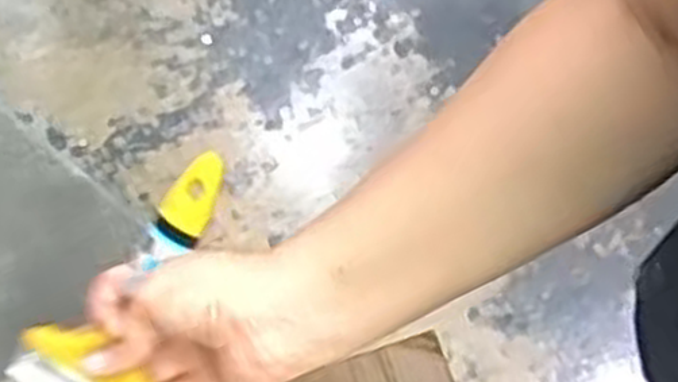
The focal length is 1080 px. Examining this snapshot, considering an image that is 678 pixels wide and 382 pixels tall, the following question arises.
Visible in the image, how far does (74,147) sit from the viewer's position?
1.52 meters

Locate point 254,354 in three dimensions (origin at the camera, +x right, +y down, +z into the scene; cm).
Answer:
(-4.2, 8.1, 52.8)

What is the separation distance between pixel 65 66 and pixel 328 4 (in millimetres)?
397

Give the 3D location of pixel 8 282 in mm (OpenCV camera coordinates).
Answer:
(-319, 89, 1030)

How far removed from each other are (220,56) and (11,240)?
58.4 centimetres

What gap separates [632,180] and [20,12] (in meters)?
1.30

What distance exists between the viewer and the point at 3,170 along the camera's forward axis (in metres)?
1.09

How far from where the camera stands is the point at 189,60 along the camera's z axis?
156.0 cm

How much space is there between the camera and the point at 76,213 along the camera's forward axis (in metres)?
1.07

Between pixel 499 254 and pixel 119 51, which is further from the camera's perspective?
pixel 119 51

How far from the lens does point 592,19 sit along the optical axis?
453 mm

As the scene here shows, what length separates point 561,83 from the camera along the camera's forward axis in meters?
0.46

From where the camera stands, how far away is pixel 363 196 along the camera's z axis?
510mm

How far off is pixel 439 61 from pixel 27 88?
594 mm

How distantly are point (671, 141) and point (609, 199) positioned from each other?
3.8 centimetres

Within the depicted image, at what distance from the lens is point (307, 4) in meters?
1.58

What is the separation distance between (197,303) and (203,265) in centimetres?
2.3

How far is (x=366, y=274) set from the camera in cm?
50.4

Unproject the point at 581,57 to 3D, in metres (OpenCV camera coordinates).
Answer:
(0.102, -0.056, 0.456)
